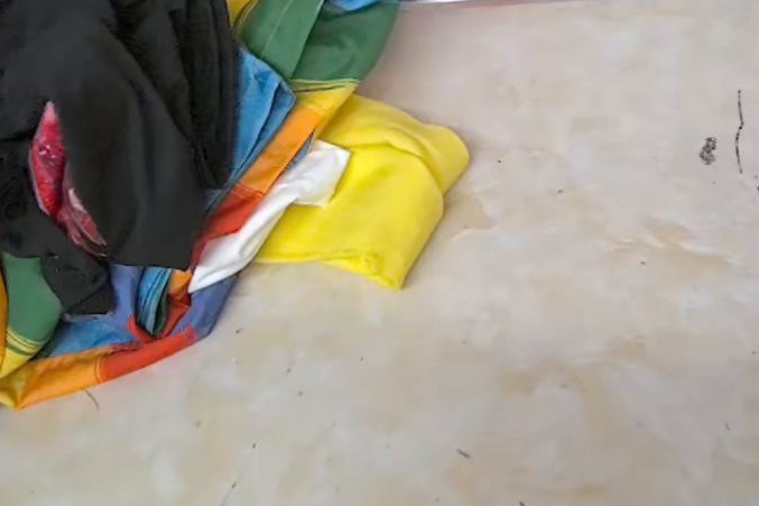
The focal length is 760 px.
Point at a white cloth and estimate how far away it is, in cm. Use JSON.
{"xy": [306, 183], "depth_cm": 42.6}
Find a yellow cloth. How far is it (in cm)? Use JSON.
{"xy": [373, 226], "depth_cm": 42.5}
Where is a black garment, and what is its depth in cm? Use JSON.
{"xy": [22, 19], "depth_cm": 36.2}
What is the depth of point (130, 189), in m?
0.361
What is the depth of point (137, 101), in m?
0.357
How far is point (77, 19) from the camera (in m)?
0.352
